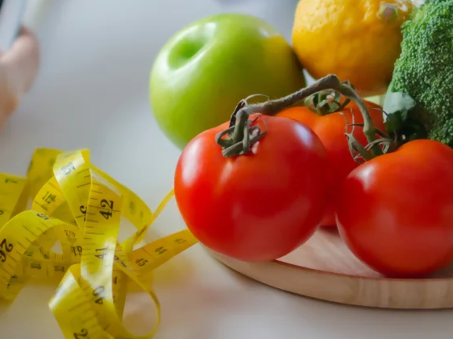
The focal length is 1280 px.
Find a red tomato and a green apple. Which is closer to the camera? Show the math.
Red tomato: pixel (255, 191), depth: about 57.9 cm
Green apple: pixel (218, 73), depth: about 68.1 cm
Depths: 57.9 < 68.1
Closer to the camera: red tomato
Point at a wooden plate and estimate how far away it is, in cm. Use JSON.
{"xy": [450, 283], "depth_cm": 58.5}
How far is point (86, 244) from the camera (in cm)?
60.5
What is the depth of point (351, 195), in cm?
59.2
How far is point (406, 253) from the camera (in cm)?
57.9
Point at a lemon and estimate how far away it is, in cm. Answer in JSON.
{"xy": [353, 25], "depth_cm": 66.8}
